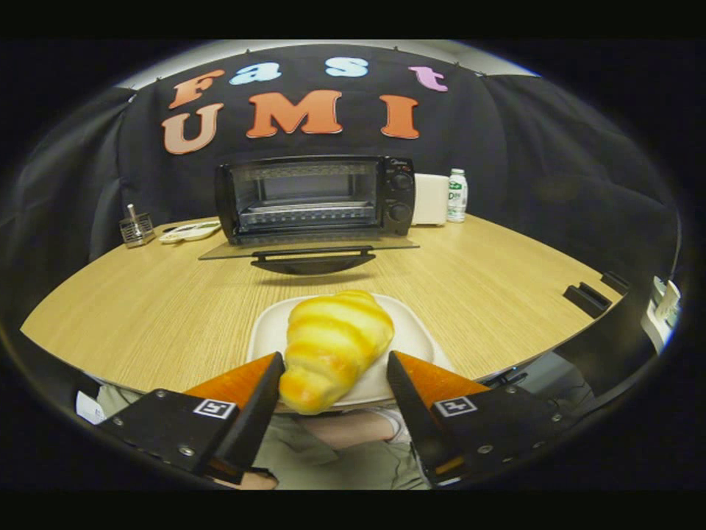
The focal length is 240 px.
how far away is the handle at (312, 261) from pixel (139, 335)
Approximately 0.237 m.
What is the distance between the camera and pixel (269, 162)?
Looks like 0.355 m.
What is the depth value of the wooden table at (168, 302)?
I'd say 0.242 m.
Which is closest to the camera between the white box at (430, 199) and the white plate at (412, 333)?
The white plate is nearer the lens.
Check the photo: how much farther is pixel (176, 208) than the handle at (312, 261)?
My estimate is 0.513 m.
Where along the depth axis is pixel (204, 365), counting from the camera?
Close to 0.161 m.
What's the camera depth reading for the black toaster oven at (315, 194)?
Its depth is about 0.583 m.
Find the distance between the white box at (430, 199) and the wooden table at (168, 302).
Roughly 0.554 m.
